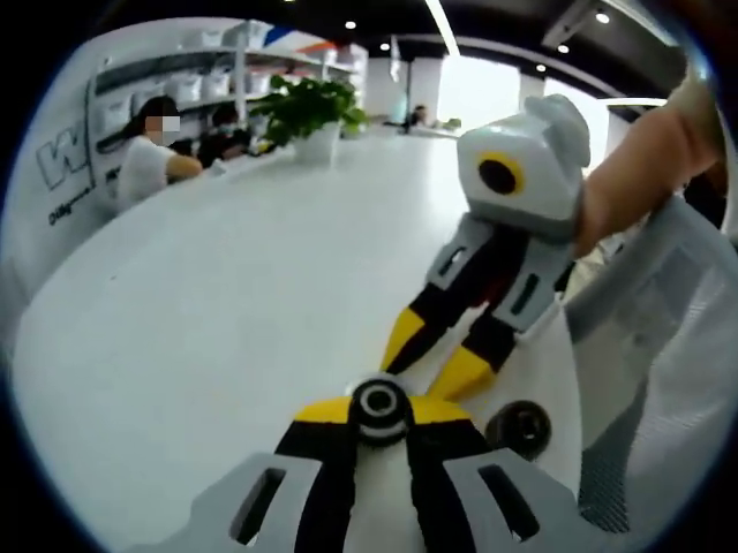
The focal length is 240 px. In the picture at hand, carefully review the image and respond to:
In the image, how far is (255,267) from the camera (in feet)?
0.81

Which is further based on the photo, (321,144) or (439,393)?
(321,144)

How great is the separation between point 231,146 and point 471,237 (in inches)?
75.44

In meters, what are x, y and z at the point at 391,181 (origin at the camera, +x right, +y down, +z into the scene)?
(0.033, -0.224, 0.508)

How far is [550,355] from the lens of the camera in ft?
0.54

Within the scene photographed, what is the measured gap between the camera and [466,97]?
365.6cm

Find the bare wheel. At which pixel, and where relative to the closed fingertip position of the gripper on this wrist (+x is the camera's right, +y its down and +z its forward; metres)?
(518, 427), offset (0.076, 0.023, -0.013)

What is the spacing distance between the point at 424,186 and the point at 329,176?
22.5 centimetres

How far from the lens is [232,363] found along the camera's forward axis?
153 millimetres

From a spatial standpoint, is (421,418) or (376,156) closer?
(421,418)

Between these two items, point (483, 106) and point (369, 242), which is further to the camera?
point (483, 106)

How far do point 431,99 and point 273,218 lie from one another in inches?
207.89

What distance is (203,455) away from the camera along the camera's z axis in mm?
95

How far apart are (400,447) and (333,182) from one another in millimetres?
502

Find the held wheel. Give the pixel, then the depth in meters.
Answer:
(381,404), 0.121 meters

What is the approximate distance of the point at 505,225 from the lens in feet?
0.46

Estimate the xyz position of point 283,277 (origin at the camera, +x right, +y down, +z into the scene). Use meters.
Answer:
(-0.094, -0.006, 0.235)

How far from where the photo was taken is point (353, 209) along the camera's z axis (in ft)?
1.23

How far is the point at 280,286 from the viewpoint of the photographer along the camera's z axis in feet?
0.73
